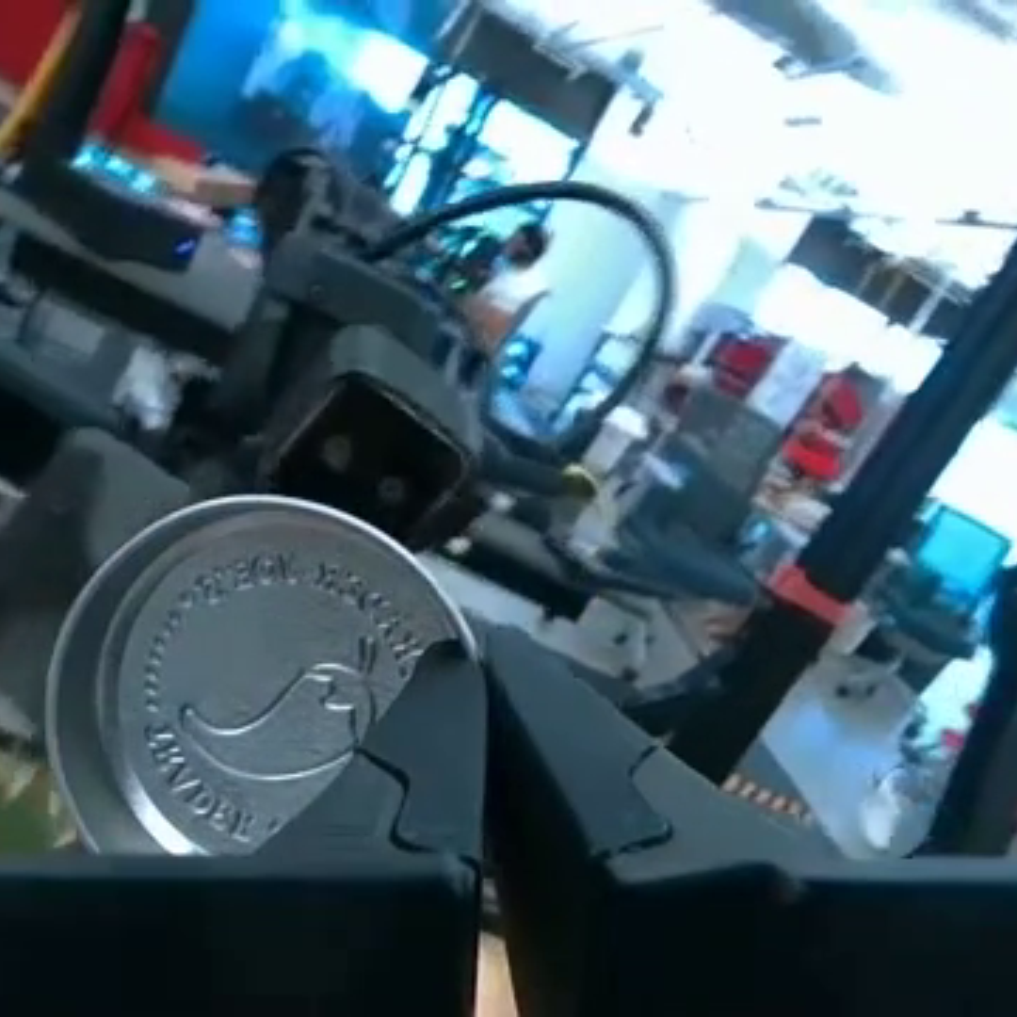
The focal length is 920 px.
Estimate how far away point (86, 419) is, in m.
0.202
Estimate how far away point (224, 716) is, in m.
0.108
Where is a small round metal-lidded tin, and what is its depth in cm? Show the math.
Position in the image: (258, 620)
Endpoints: (72, 813), (369, 526)
Apparent size = √((369 - 72)² + (813 - 526)²) = 413 px
True size ≈ 4.8 cm
Depth = focal length × true size / apparent size = 920 × 4.8 / 413 = 10.7 cm
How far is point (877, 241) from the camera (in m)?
4.433
